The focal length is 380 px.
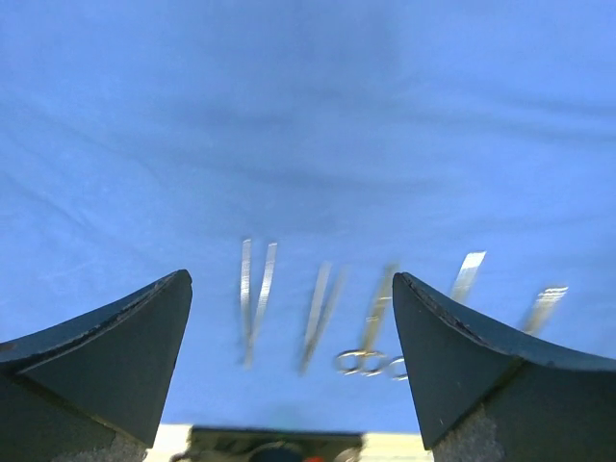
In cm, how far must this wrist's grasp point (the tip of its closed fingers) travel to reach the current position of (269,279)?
17.4

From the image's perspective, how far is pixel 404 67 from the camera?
0.250m

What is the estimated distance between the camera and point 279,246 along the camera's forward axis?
0.306m

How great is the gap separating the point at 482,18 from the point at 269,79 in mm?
142

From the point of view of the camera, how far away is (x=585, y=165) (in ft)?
0.965

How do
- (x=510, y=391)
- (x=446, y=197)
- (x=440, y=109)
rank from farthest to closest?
(x=446, y=197), (x=440, y=109), (x=510, y=391)

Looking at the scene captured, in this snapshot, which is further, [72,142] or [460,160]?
[460,160]

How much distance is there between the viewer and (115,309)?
10.1 cm

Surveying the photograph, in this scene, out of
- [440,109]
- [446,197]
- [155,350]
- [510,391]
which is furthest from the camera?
[446,197]

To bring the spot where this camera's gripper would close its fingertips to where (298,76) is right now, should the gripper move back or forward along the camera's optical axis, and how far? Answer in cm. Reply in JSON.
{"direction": "forward", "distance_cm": 9.7}

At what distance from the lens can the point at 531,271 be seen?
0.341 m

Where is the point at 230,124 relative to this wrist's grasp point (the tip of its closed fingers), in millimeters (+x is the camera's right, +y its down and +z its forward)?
(-46, -92, 108)

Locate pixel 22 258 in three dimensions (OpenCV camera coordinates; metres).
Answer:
(-0.220, 0.018, 0.290)

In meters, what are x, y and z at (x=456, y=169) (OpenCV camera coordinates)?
(0.115, -0.050, 0.287)

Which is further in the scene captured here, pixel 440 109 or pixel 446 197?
pixel 446 197

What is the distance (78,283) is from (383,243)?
0.252 m

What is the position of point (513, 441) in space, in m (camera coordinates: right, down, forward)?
(0.037, 0.037, 0.067)

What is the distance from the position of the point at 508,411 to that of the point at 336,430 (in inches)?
16.04

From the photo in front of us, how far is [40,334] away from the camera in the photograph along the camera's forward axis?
0.085m

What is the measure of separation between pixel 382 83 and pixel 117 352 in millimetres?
229

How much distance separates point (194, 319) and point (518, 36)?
32.6 centimetres

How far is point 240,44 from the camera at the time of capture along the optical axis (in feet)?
0.772

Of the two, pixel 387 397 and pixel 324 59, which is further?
pixel 387 397

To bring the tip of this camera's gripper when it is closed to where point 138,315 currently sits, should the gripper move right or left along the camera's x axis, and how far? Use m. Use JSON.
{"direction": "left", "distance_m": 0.041}

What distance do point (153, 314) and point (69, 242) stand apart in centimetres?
22.2

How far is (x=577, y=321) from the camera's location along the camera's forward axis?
376 millimetres

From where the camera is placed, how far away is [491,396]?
71mm
